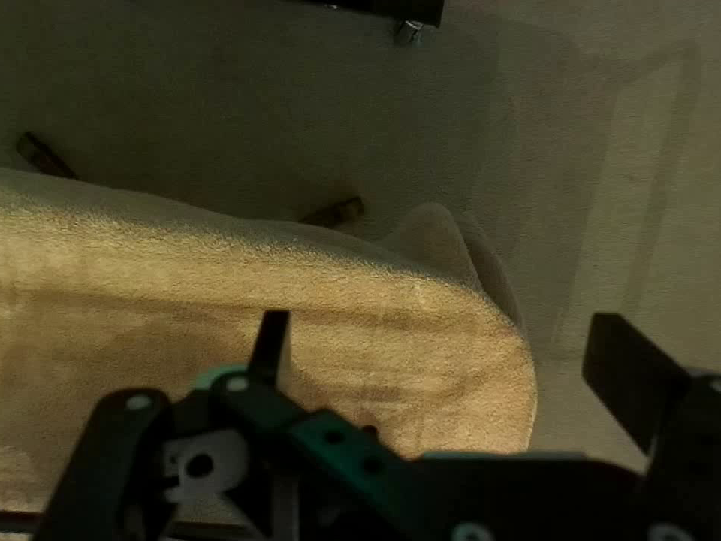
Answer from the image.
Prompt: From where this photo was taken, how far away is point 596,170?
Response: 106.0 cm

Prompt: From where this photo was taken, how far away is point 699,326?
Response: 117.8 cm

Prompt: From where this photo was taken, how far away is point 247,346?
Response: 50.5 cm

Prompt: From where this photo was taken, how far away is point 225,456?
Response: 11.4 cm

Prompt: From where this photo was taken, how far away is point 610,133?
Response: 103.9 cm

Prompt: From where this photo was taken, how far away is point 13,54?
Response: 90.8 cm

